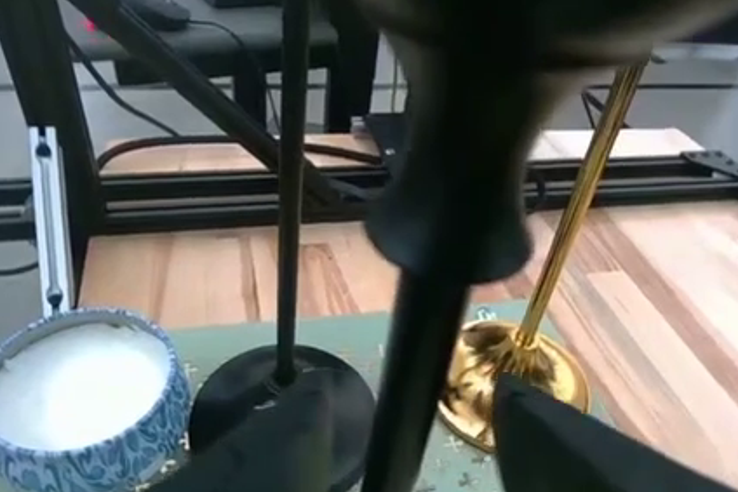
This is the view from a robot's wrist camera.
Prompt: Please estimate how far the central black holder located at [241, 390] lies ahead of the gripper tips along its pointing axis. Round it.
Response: The central black holder located at [241, 390] is 8 centimetres ahead.

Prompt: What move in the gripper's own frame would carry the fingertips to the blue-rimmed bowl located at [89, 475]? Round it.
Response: Move 9 centimetres left, 5 centimetres down and 4 centimetres forward.

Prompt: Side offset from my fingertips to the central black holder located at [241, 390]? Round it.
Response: Estimate: 5 centimetres left.

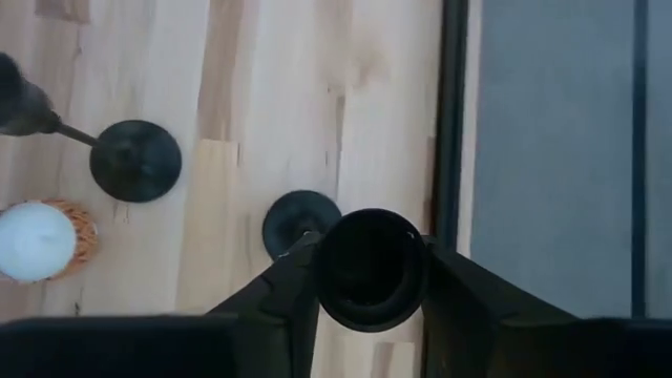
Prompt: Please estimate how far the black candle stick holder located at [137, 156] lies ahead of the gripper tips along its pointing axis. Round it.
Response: The black candle stick holder located at [137, 156] is 16 centimetres ahead.

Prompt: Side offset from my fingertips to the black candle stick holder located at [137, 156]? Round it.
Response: Estimate: 17 centimetres left.

